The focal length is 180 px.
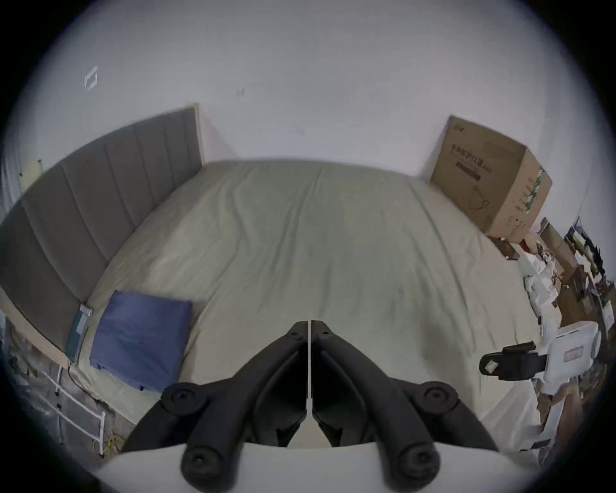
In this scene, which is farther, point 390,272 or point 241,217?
point 241,217

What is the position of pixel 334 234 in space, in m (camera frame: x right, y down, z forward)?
(0.068, -0.034, 0.480)

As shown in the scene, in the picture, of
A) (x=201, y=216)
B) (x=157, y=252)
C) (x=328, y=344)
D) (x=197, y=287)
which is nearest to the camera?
(x=328, y=344)

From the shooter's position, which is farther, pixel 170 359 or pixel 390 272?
pixel 390 272

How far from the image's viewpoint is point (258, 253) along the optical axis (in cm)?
40.9

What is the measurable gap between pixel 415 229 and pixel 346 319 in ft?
1.35

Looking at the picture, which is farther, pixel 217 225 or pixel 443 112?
pixel 443 112

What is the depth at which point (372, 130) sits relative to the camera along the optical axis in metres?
0.86

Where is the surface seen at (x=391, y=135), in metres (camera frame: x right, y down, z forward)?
(0.488, -0.655, 0.874)

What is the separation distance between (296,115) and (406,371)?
1101 mm

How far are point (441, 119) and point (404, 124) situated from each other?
289 millimetres

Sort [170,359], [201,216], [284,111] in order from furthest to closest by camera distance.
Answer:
[284,111] → [201,216] → [170,359]

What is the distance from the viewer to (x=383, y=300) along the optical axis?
33.9 cm

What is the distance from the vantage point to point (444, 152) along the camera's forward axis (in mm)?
864

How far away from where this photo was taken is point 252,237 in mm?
449

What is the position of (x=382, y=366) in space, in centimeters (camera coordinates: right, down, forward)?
(12.3, 19.7, 24.4)

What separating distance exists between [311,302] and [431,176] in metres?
1.25

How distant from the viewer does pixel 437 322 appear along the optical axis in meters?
0.30

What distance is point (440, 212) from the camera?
0.67 metres

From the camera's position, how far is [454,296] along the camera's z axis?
1.140 ft

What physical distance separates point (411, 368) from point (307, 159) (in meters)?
1.05

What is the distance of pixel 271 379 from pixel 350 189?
736mm

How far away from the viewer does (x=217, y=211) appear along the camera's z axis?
530mm
